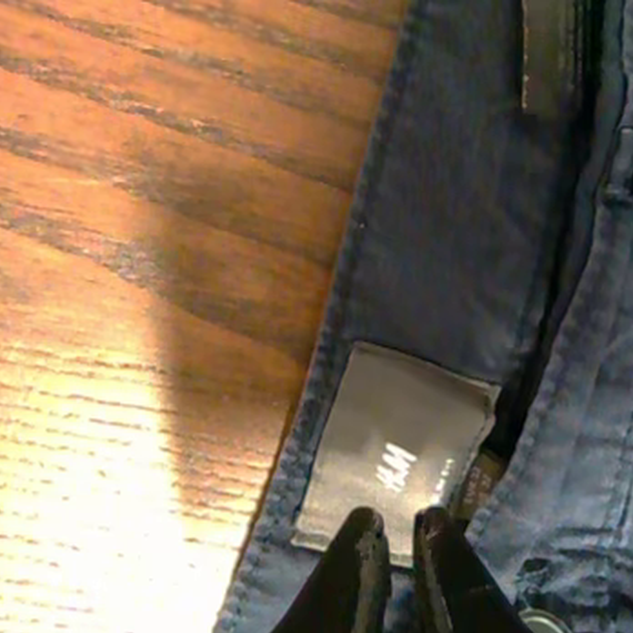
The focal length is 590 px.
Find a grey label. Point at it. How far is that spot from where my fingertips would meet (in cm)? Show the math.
Where the fingertips would meet: at (395, 537), depth ≈ 9.5 cm
Grey label: at (395, 446), depth ≈ 11.7 cm
Forward = object depth − fingertip depth = 11.7 − 9.5 = 2.2 cm
Right of the fingertips ≈ 0.0 cm
Down from the fingertips ≈ -1.0 cm
Distance = √(forward² + right² + down²) = √(2.2² + 0.0² + (-1.0)²) = 2.4 cm
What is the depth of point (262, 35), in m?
0.11
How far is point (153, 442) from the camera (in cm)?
11.2
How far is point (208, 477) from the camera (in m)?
0.12
